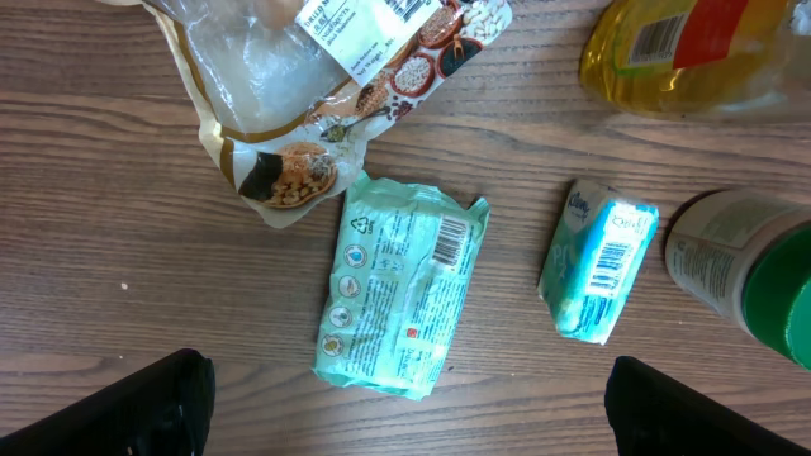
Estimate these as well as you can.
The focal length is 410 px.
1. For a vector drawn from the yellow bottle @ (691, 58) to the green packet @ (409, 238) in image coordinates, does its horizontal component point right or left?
left
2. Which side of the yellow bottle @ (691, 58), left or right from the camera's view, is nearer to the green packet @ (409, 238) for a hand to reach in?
left
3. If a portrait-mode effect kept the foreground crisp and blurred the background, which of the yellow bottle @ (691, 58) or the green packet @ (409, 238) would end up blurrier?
the green packet
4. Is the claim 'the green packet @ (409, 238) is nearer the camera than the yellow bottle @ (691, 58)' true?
no
